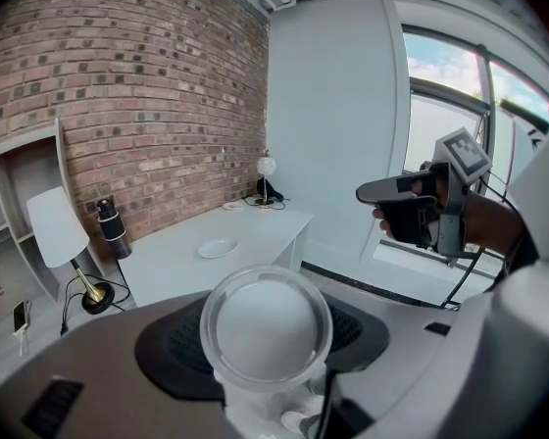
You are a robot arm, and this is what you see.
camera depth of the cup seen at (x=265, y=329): 7.7cm
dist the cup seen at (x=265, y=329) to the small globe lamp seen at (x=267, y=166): 90.5cm
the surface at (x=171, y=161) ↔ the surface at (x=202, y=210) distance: 36.6cm
